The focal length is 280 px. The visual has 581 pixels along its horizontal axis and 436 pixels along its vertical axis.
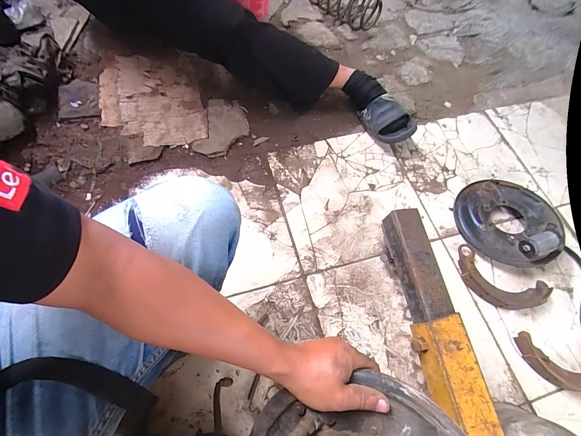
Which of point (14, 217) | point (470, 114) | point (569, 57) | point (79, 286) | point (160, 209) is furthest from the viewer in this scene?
point (569, 57)

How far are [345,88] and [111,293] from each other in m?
0.857

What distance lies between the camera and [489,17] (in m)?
1.129

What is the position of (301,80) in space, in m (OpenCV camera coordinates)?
(0.032, -0.425, 0.867)

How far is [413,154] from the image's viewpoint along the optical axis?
2.904ft

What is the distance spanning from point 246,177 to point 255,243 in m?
0.210

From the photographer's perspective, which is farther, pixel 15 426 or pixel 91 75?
pixel 91 75

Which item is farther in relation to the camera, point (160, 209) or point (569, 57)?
point (569, 57)

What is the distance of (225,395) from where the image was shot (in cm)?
57.7

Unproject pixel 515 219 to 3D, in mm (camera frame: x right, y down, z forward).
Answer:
(637, 6, 804)

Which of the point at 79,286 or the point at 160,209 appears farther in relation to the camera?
the point at 160,209

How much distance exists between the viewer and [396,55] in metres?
1.057

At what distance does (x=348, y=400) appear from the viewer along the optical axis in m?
0.298

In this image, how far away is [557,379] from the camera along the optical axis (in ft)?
2.034

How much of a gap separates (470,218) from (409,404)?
63.0 centimetres

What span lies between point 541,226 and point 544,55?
30.33 inches

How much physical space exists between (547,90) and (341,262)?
3.316 feet

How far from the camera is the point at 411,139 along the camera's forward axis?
2.949 feet

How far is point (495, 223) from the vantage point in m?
0.791

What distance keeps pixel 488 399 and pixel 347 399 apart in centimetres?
33.8

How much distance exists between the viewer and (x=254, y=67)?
2.725 ft

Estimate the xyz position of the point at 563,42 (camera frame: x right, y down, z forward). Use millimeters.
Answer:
(1052, -677, 1107)

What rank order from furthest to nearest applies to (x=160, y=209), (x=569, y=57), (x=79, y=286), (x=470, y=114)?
1. (x=569, y=57)
2. (x=470, y=114)
3. (x=160, y=209)
4. (x=79, y=286)
